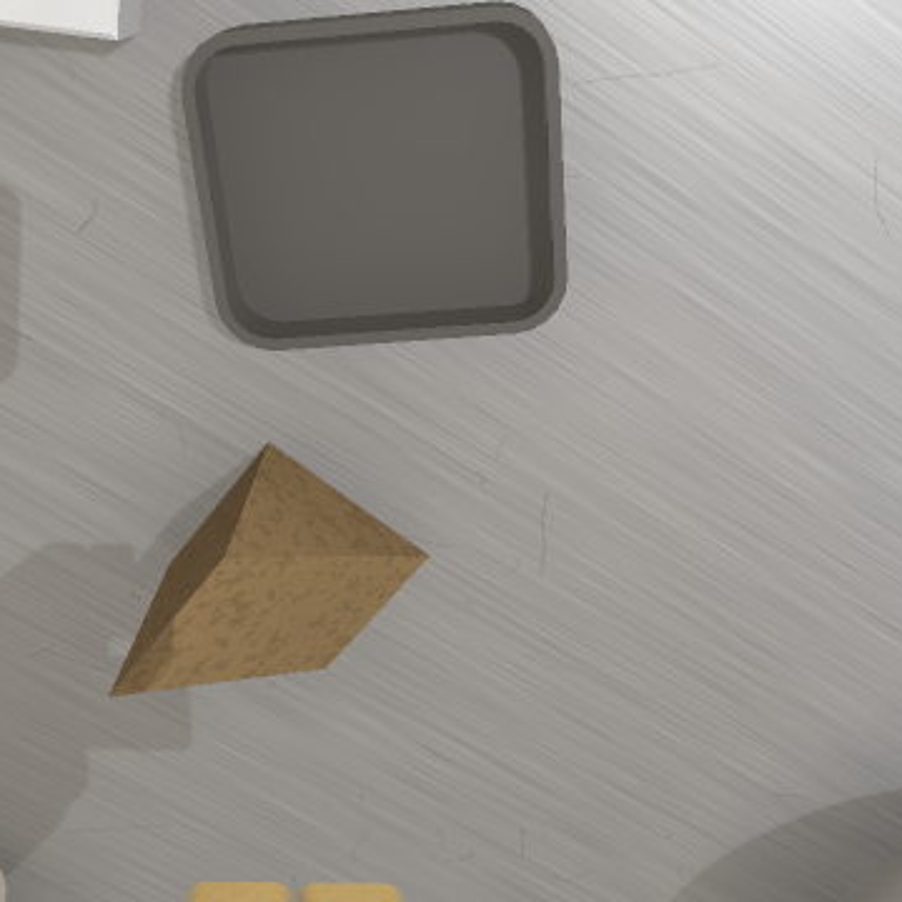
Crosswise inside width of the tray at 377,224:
6.3 centimetres
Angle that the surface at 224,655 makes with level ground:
49 degrees
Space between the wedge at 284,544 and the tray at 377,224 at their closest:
3.0 centimetres
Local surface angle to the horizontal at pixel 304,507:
90 degrees
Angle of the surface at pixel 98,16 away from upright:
88 degrees
